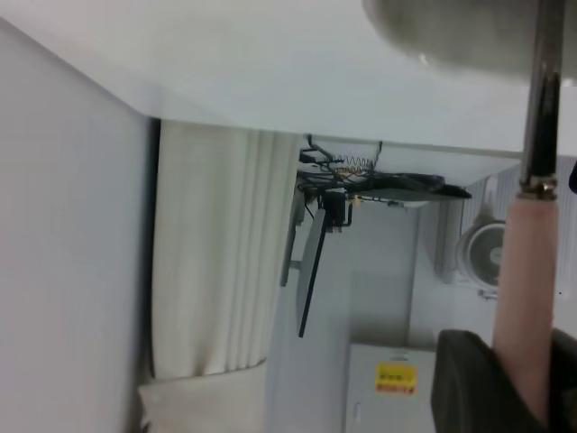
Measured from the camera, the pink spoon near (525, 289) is 119mm away.
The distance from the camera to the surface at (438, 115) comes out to 489mm.
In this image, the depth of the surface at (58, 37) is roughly 410mm.
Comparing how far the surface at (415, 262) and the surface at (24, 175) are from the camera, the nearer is the surface at (24, 175).
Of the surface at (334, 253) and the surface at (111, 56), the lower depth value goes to the surface at (111, 56).
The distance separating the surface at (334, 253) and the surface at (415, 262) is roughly 362mm.
